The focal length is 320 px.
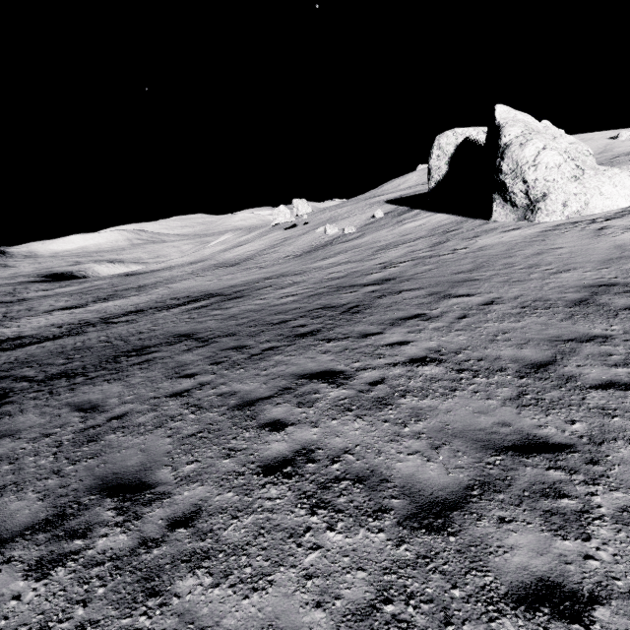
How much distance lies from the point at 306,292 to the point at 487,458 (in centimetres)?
1316

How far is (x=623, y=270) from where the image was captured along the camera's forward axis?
1024 cm

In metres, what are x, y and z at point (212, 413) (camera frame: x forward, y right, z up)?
(6.49, -2.12, -2.04)

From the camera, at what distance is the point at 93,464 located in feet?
18.0

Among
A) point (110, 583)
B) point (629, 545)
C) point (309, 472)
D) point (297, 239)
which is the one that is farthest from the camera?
point (297, 239)

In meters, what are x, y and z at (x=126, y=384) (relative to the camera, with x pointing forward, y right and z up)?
(8.96, -5.36, -1.97)

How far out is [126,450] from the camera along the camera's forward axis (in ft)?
18.8

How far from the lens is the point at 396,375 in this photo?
6738 mm

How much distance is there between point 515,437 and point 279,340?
709cm

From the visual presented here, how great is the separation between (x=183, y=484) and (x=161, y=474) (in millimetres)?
527

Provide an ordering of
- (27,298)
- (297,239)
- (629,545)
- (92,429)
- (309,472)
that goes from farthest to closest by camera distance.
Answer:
1. (27,298)
2. (297,239)
3. (92,429)
4. (309,472)
5. (629,545)

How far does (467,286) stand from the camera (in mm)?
11656

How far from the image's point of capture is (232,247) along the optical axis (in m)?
68.3

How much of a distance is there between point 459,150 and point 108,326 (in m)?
32.3

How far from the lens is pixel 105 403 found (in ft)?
26.0

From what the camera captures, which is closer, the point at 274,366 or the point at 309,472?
the point at 309,472

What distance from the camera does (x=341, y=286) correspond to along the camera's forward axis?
16.2 meters

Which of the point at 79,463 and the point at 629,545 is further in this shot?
the point at 79,463

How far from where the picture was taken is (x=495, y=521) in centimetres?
342

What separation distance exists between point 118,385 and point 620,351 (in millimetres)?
12011

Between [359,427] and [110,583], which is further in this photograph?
[359,427]

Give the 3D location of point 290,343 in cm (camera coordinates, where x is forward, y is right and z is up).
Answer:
(979, -75, -87)

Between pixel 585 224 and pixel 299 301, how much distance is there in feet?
49.2
